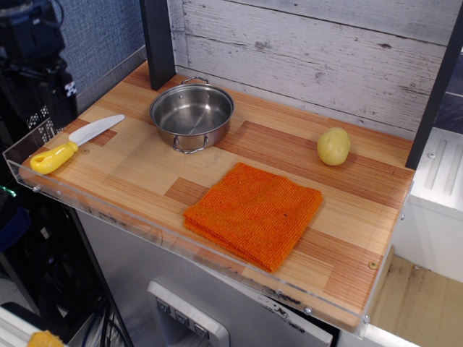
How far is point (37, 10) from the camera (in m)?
0.387
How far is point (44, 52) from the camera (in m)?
0.405
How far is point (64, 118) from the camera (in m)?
0.424
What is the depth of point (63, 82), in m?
0.393
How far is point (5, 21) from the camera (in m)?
0.373
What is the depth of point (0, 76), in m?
0.423
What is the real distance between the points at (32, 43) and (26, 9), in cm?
3.0
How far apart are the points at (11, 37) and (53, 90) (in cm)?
5.5
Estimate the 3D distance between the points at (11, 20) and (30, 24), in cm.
1.7
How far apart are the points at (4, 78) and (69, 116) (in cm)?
7.1
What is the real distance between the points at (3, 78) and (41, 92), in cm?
5.5
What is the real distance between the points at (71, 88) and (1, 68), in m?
0.083
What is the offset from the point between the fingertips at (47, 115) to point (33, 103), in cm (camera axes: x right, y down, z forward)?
-2.0, -1.4, 1.3
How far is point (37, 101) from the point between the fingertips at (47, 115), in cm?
2.9
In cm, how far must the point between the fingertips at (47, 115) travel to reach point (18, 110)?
3.0
